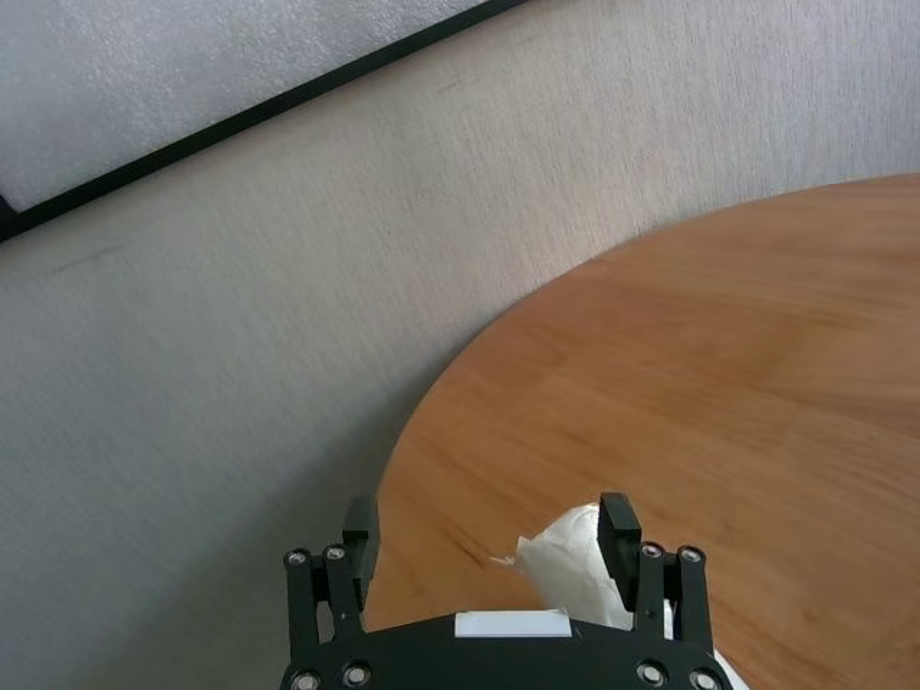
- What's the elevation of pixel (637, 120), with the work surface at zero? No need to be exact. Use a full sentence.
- Relative to the work surface, the height of pixel (637, 120) is 105 mm.
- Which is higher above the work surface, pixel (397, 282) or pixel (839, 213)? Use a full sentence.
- Of pixel (397, 282) and pixel (839, 213), pixel (397, 282) is higher.
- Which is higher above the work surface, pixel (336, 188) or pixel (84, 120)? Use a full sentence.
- The one that's higher is pixel (84, 120).
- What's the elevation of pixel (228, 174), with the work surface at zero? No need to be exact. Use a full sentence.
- Relative to the work surface, the height of pixel (228, 174) is 216 mm.
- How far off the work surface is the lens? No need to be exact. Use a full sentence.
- The lens's height over the work surface is 254 mm.
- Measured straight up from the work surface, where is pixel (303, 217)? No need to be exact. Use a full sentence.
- Pixel (303, 217) is 162 mm above the work surface.
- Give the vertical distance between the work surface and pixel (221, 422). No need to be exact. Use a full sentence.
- Relative to the work surface, the height of pixel (221, 422) is 37 mm.
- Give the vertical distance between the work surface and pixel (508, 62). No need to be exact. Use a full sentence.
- Pixel (508, 62) is 201 mm above the work surface.
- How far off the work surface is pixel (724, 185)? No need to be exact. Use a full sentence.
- Relative to the work surface, the height of pixel (724, 185) is 0 mm.
